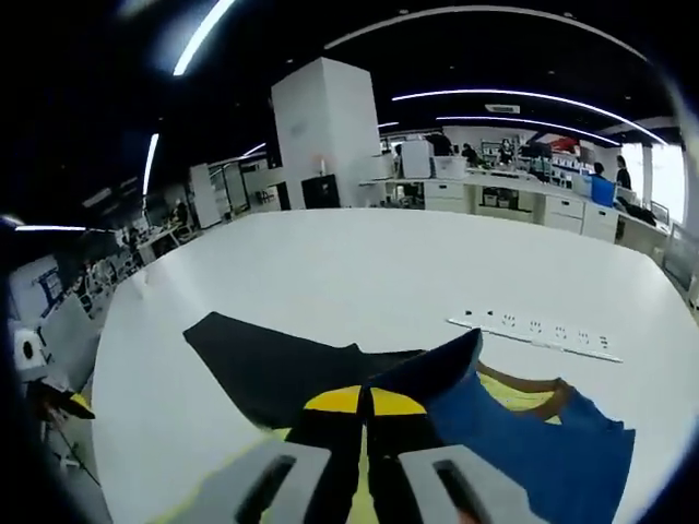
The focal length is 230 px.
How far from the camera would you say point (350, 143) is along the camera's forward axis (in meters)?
2.34

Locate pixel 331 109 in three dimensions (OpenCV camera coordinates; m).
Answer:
(-0.324, -1.856, 2.007)

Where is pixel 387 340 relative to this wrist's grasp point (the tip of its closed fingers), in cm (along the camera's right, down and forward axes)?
(2.2, 2.1, 15.8)

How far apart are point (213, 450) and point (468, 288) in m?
0.42

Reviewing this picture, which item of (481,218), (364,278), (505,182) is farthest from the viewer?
(505,182)

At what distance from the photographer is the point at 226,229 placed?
1.16m

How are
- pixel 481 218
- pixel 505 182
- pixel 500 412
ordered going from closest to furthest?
pixel 500 412
pixel 481 218
pixel 505 182

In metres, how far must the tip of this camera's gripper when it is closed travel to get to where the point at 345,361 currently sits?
0.14

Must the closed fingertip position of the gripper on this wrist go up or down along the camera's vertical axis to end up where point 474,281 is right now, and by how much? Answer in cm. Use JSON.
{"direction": "up", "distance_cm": 5.3}

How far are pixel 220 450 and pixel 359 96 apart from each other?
3251 millimetres

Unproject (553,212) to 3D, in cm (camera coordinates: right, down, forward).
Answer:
(161.8, -56.9, 138.7)

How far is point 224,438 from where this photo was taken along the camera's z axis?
168 mm

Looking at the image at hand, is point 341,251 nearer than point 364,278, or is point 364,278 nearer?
point 364,278

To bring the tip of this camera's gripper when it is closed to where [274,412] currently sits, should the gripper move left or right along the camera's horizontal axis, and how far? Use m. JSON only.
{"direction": "left", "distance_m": 0.102}

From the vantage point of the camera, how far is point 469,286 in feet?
1.20

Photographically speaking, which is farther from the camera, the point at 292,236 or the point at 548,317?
the point at 292,236

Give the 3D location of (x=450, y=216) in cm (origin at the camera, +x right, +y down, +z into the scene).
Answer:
(31.9, -22.5, 76.1)

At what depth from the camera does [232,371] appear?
0.835 feet

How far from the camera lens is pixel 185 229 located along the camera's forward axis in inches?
146.99

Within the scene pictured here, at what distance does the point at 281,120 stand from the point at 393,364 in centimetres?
325.4

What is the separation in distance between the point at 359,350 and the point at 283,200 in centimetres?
325.7

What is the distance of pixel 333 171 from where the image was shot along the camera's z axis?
2.35 metres

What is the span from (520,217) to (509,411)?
4044 mm

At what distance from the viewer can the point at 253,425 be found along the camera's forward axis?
0.19m

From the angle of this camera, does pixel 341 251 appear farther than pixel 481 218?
No

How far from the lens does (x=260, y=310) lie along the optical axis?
38.1 cm

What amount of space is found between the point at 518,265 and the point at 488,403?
34.5 cm
